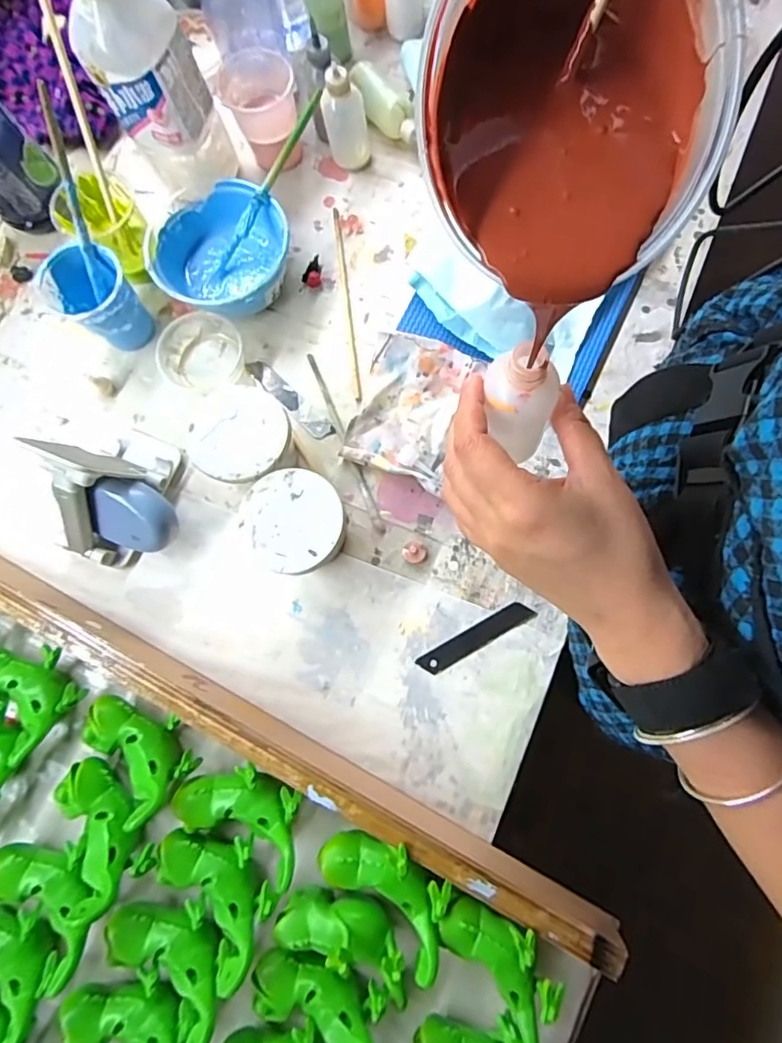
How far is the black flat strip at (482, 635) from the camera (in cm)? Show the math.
Endpoints: (421, 669), (528, 607)
Real size ≈ 9.7 cm
Size in pixels = √((528 − 421)² + (669 − 607)²) = 124 px
Focal length ≈ 550 px
Depth = focal length × real size ÷ size in pixels = 550 × 9.7 ÷ 124 = 43.0 cm
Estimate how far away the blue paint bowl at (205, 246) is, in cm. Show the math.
Endpoints: (145, 248), (289, 248)
Real size ≈ 12.4 cm
Size in pixels = 289 − 145 = 144 px
Depth = focal length × real size ÷ size in pixels = 550 × 12.4 ÷ 144 = 47.4 cm
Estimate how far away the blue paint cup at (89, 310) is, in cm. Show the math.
Endpoints: (41, 264), (155, 333)
Real size ≈ 11.1 cm
Size in pixels = √((155 − 41)² + (333 − 264)²) = 133 px
Depth = focal length × real size ÷ size in pixels = 550 × 11.1 ÷ 133 = 45.9 cm
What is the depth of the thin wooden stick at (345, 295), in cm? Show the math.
Endpoints: (334, 208), (359, 404)
Real size ≈ 17.8 cm
Size in pixels = √((359 − 334)² + (404 − 208)²) = 198 px
Depth = focal length × real size ÷ size in pixels = 550 × 17.8 ÷ 198 = 49.4 cm
